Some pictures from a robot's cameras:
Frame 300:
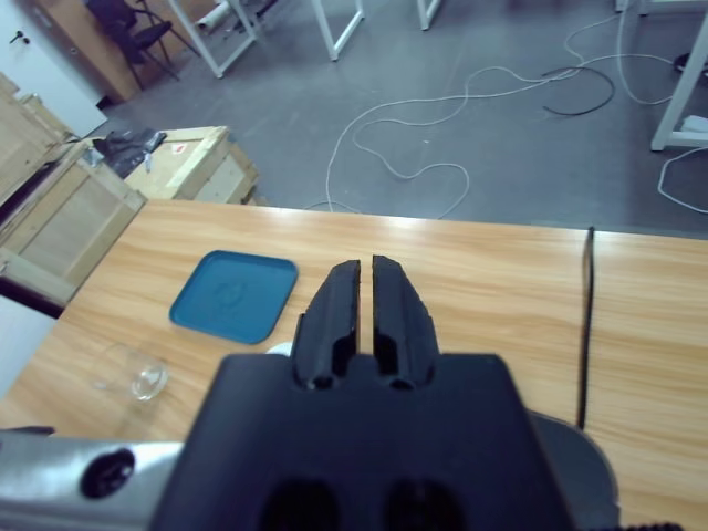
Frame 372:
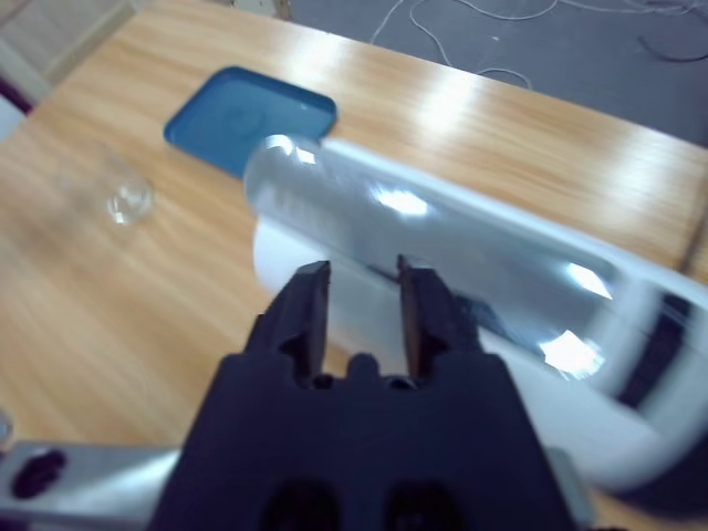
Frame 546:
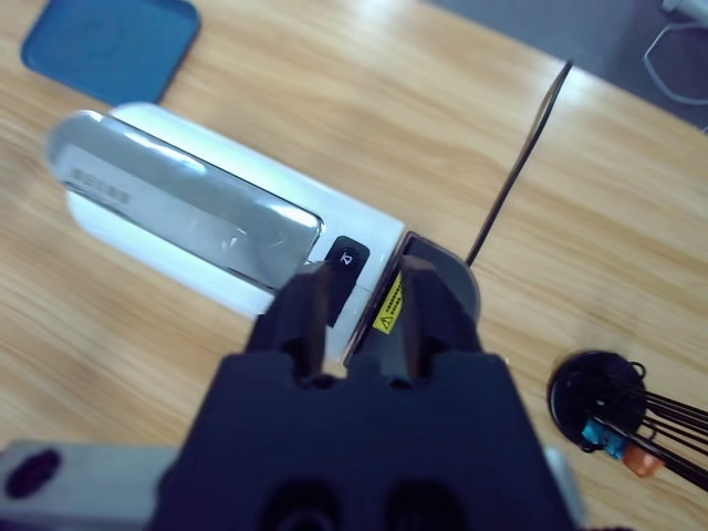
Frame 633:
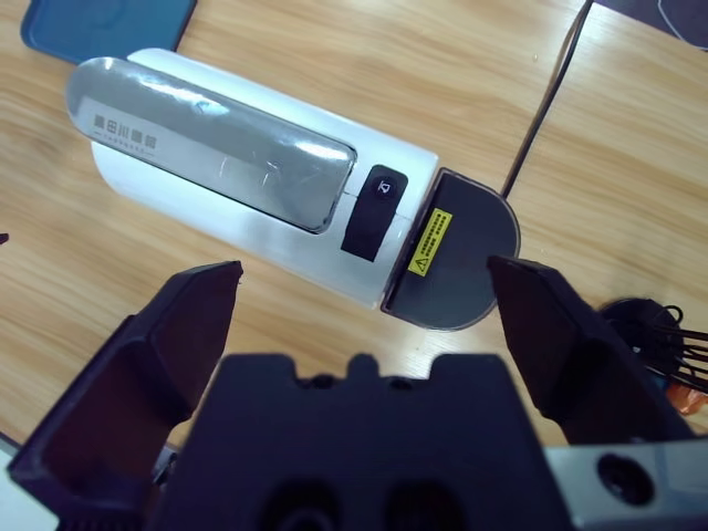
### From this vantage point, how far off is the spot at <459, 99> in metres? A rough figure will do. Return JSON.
{"value_m": 0.38}

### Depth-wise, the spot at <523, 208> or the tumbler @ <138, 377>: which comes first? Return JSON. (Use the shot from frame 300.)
{"value": "tumbler @ <138, 377>"}

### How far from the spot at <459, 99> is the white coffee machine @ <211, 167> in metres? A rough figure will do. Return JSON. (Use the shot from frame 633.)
{"value_m": 0.32}

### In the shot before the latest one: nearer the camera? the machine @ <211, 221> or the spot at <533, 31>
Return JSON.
{"value": "machine @ <211, 221>"}

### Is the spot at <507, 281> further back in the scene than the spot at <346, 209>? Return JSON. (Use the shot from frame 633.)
{"value": false}

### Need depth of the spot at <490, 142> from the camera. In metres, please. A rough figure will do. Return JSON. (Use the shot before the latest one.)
{"value_m": 0.40}

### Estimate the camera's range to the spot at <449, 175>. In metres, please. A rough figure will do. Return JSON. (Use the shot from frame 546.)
{"value_m": 0.40}

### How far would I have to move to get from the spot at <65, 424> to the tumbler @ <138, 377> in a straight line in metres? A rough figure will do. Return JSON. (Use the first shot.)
{"value_m": 0.17}

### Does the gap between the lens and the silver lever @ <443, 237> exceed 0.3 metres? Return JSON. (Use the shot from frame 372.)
{"value": false}

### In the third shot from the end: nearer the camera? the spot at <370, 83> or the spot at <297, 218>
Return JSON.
{"value": "spot at <297, 218>"}

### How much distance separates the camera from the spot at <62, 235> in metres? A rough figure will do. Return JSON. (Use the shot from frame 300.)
{"value_m": 0.87}

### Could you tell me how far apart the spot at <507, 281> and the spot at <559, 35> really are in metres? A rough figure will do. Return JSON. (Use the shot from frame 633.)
{"value_m": 0.43}

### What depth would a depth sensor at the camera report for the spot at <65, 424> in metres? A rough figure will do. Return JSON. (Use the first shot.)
{"value_m": 0.57}

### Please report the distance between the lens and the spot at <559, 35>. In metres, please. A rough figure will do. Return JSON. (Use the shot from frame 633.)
{"value_m": 0.37}

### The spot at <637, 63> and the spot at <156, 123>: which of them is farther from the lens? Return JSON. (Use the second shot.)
{"value": "spot at <637, 63>"}

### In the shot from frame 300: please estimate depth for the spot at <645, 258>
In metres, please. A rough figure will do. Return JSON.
{"value_m": 0.43}

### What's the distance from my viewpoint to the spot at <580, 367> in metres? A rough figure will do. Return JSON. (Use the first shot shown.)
{"value_m": 0.39}

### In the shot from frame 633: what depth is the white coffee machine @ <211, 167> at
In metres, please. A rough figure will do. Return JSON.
{"value_m": 0.18}

